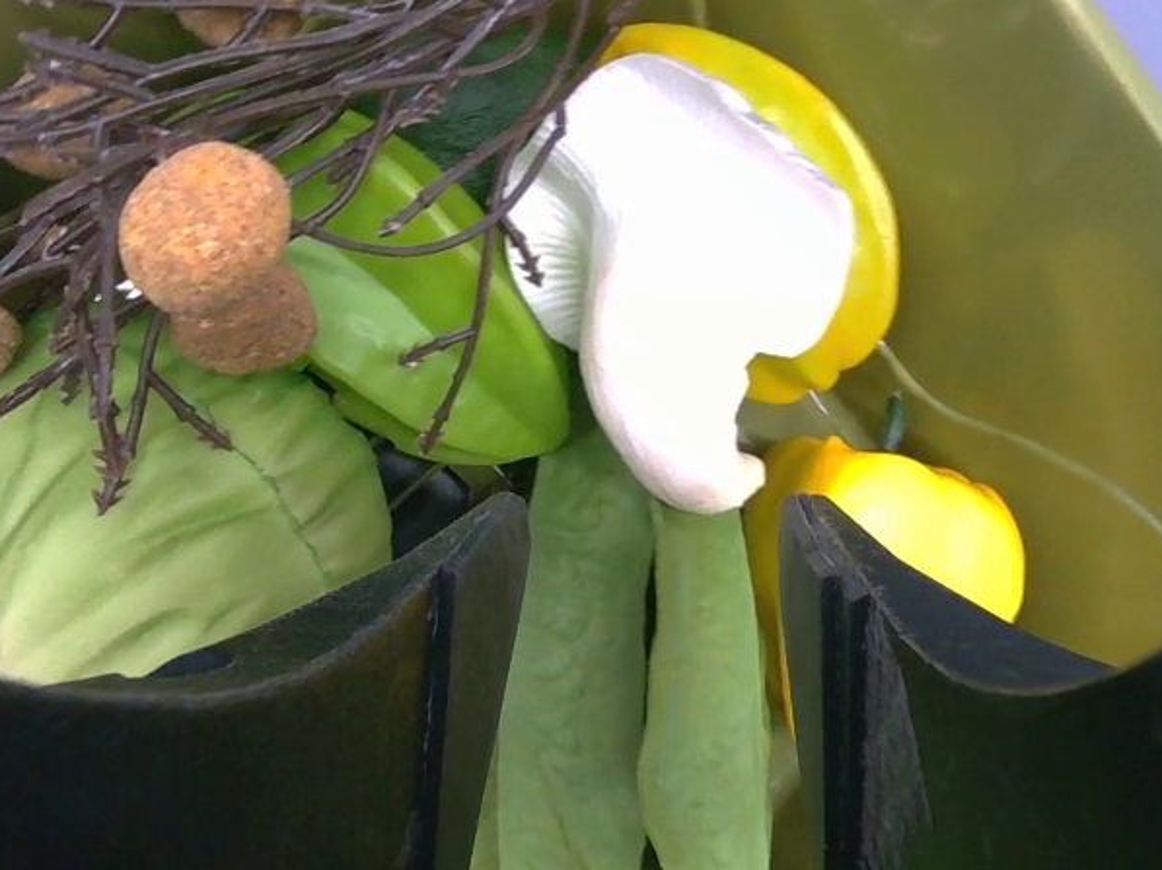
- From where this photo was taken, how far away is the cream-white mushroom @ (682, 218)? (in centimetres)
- Around 16.2 cm
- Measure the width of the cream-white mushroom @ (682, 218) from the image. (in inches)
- Around 2.6 in
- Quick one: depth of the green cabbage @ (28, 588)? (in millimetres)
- Around 130 mm
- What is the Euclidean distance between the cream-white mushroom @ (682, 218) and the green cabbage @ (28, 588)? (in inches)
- Around 4.9 in
